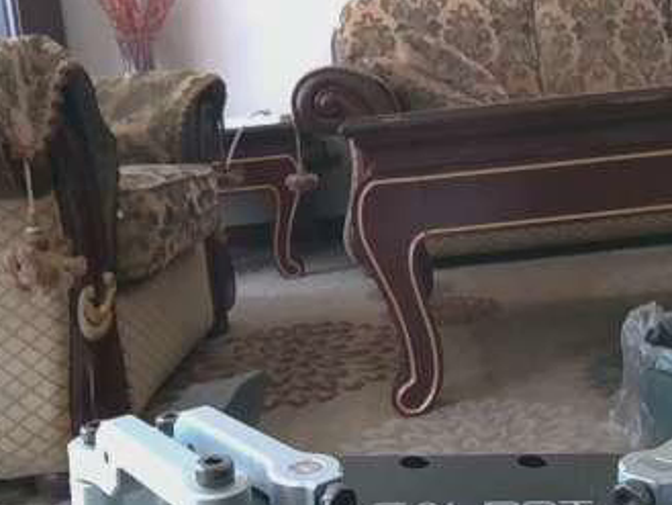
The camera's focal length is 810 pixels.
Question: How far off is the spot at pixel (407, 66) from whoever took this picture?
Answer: I'd say 98.9 inches.

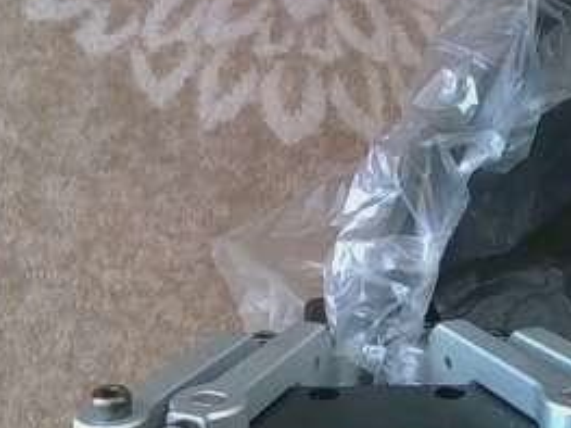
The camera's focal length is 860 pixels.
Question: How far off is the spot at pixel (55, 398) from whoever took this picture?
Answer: I'd say 17.9 inches.

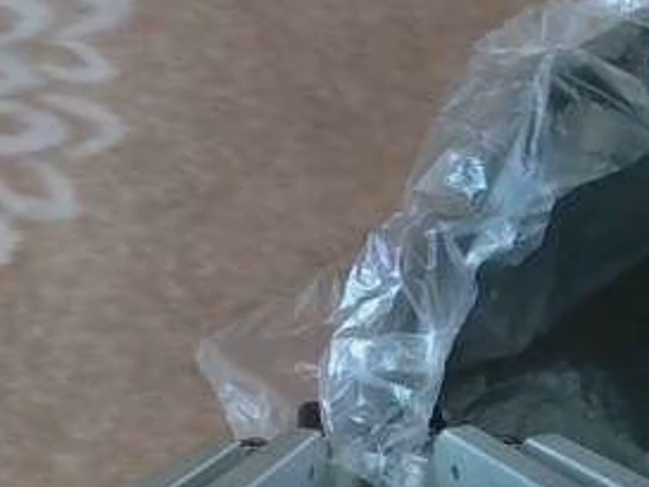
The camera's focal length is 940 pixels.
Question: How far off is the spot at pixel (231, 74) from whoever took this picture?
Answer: I'd say 22.7 inches.

